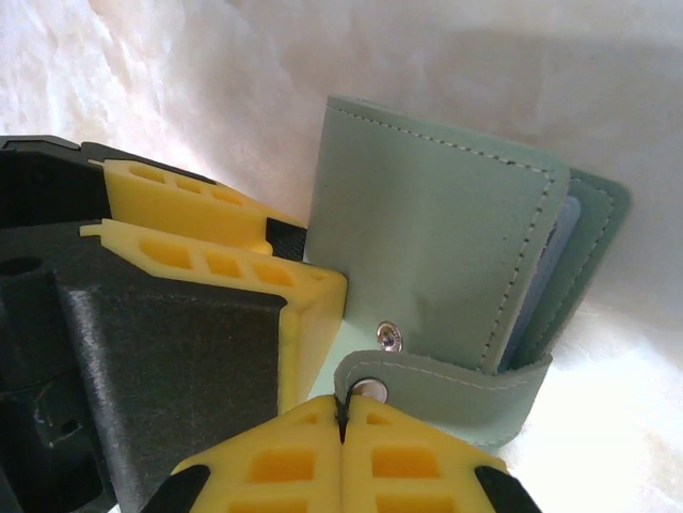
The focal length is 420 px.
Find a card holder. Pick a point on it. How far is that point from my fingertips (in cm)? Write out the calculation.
Where the fingertips would meet: at (344, 419), depth ≈ 9.3 cm
Card holder: at (434, 216), depth ≈ 9.2 cm
Forward = object depth − fingertip depth = 9.2 − 9.3 = -0.1 cm
Right of the fingertips ≈ 2.0 cm
Down from the fingertips ≈ -4.5 cm
Straight-line distance = √(forward² + right² + down²) = √((-0.1)² + 2.0² + (-4.5)²) = 4.9 cm
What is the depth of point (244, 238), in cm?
13.0
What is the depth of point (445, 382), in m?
0.089
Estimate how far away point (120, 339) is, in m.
0.068
